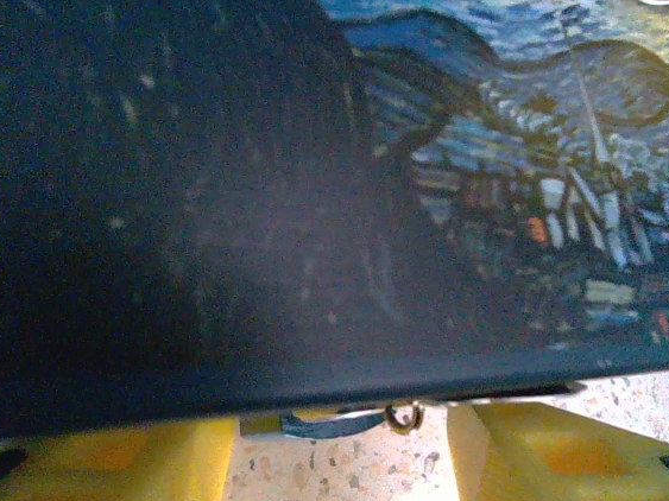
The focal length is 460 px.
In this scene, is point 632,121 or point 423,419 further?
point 423,419

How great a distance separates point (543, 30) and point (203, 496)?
8.6 centimetres

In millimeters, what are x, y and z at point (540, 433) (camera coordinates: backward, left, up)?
(-70, -31, -28)

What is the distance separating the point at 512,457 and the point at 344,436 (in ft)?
0.172

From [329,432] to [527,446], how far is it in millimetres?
50

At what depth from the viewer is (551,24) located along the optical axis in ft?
0.194

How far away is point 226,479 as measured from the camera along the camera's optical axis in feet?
0.315

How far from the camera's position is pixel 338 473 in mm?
107

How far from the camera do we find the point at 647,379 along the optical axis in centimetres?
16.7

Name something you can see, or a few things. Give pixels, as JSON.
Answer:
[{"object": "padlock", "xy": [328, 424]}]

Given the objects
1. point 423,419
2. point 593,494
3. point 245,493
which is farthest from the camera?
point 423,419

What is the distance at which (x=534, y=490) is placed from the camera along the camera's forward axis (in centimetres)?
5.7

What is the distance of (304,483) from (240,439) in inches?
0.70

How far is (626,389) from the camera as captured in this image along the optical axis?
0.161m

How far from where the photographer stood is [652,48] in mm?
69

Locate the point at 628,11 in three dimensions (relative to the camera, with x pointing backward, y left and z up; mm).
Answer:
(-68, -44, 36)

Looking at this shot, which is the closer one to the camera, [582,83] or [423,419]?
[582,83]

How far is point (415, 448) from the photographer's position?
0.386 ft
